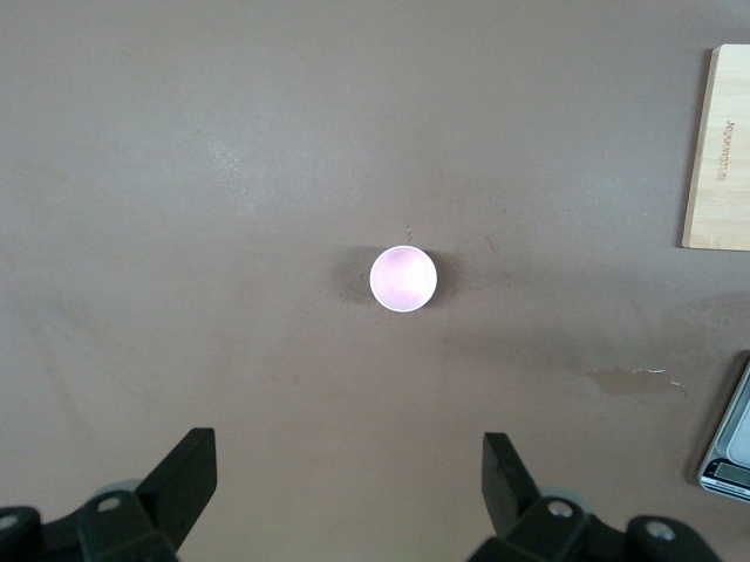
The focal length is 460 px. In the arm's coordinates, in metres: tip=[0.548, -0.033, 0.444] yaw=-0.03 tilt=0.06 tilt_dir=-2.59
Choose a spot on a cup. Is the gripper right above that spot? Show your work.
Cup: pixel (402, 279)
Going straight down, the gripper lands at: (386, 298)
Offset right in the picture: about 0.020 m
Offset up in the picture: about 0.021 m
Picture right, in the arm's axes = (cos(yaw), sin(yaw)) = (cos(-0.03), sin(-0.03)) = (1.000, -0.030)
Picture up, in the arm's axes = (-sin(yaw), cos(yaw)) = (0.030, 1.000)
Move = offset right * picture right + offset up * picture up = 0.020 * (1.000, -0.030) + 0.021 * (0.030, 1.000) = (0.021, 0.020) m
Goal = tip + move = (0.548, -0.033) + (0.021, 0.020) = (0.569, -0.013) m
Distance to move = sqrt(0.021^2 + 0.020^2) = 0.029 m
Lined up (within 0.02 m)? 0.029 >= 0.02, so no
